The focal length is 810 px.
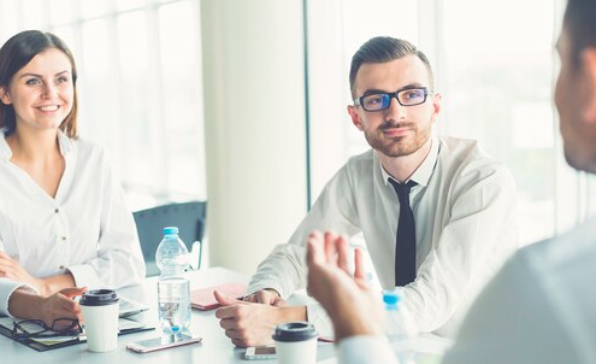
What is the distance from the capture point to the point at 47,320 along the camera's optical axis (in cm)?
230

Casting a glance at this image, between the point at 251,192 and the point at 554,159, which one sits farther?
the point at 251,192

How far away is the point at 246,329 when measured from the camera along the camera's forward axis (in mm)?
2056

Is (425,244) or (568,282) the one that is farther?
(425,244)

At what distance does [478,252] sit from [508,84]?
2179 mm

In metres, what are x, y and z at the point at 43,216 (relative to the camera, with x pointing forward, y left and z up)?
(2.89, 0.90, -0.12)

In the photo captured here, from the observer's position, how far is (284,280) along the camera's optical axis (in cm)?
254

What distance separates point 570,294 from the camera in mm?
837

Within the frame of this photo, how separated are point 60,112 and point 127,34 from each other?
5543 mm

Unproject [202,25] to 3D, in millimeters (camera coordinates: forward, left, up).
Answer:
(4740, 555, 911)

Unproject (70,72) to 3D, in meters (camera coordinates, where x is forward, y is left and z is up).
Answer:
(3.05, 0.85, 0.41)

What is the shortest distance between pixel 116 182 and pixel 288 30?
1779mm

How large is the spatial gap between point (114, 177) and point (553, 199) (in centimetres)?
190

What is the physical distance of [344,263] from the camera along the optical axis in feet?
4.65

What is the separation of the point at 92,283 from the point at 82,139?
66 cm

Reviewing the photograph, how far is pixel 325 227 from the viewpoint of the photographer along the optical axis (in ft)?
9.20

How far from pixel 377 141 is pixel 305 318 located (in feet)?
2.27

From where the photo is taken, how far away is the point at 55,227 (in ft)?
9.50

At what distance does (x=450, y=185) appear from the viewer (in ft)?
8.31

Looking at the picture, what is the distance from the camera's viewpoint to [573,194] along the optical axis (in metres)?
3.46

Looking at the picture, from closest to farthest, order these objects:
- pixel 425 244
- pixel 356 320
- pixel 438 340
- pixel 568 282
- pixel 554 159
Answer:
pixel 568 282 → pixel 356 320 → pixel 438 340 → pixel 425 244 → pixel 554 159

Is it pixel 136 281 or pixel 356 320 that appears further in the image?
pixel 136 281

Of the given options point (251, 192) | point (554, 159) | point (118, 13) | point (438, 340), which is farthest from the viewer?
point (118, 13)
